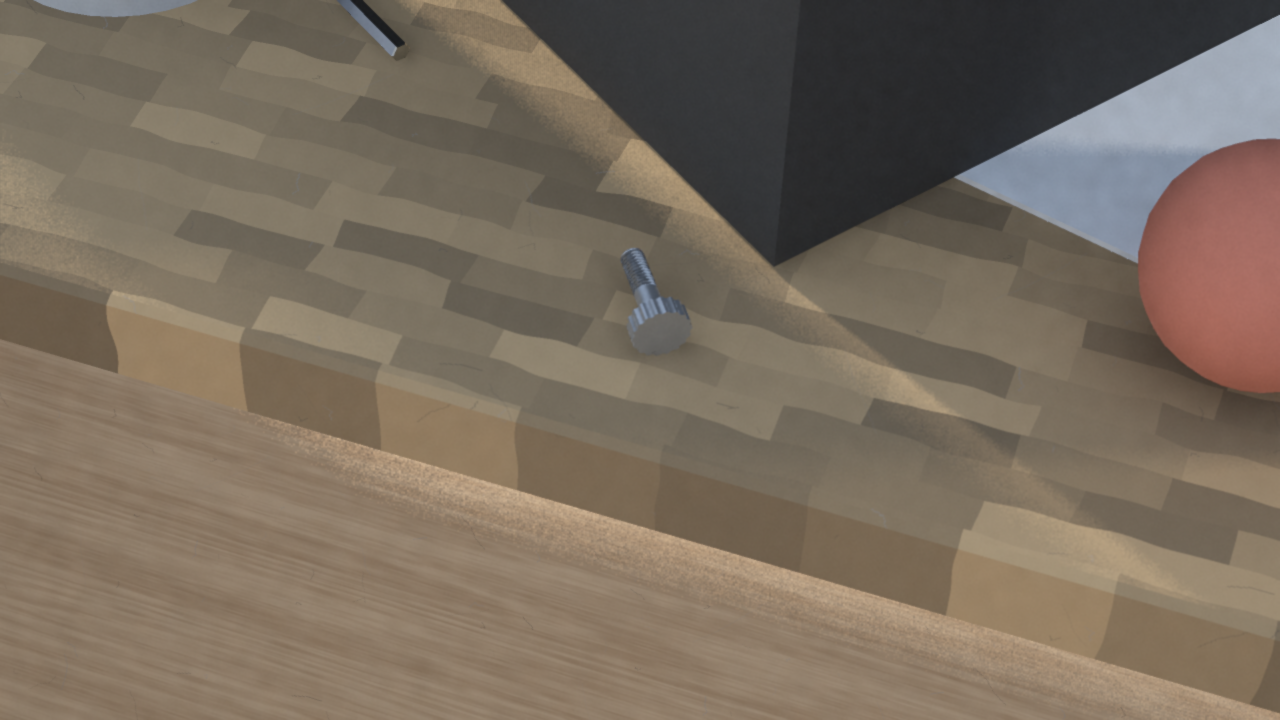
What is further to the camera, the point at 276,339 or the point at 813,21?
the point at 276,339

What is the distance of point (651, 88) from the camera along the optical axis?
1.922ft

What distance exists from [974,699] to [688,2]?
0.771 metres

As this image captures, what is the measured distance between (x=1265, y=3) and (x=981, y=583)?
19.9 cm

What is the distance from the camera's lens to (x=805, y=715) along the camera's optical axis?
125.0 centimetres

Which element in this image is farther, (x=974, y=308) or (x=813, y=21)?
(x=974, y=308)

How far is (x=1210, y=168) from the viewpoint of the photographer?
52.5 cm

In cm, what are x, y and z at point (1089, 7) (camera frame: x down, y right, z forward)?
(-8.6, 10.9, 58.2)

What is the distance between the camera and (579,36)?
607 millimetres

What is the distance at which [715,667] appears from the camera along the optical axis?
4.162 ft

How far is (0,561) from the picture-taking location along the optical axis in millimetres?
1302

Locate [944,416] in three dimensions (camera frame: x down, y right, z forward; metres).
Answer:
(0.013, 0.069, 0.544)

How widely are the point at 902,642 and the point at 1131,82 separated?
0.702 meters

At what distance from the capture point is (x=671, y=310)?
54.5 cm

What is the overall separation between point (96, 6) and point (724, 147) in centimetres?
17.8

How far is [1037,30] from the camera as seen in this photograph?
0.575 meters

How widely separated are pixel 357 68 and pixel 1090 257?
0.193 meters

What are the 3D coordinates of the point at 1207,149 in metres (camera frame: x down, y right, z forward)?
(-0.053, 0.143, 0.604)

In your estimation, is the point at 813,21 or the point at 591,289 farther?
the point at 591,289

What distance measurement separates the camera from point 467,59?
2.041ft

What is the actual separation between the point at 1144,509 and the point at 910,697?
29.41 inches
